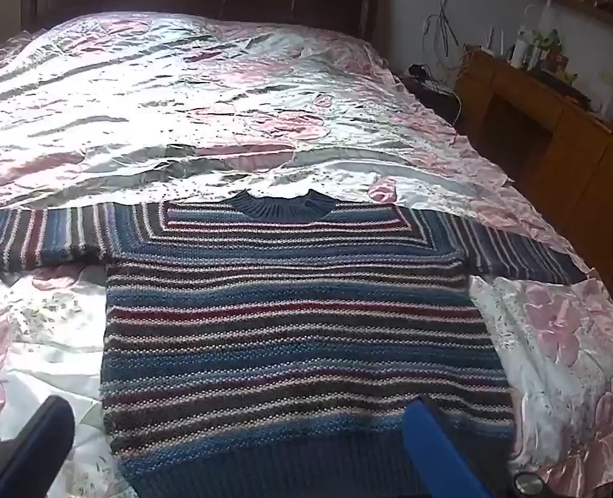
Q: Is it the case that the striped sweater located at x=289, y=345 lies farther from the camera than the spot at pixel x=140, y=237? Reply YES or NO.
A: NO.
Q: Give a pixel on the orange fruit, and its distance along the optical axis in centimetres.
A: Orange fruit not found.
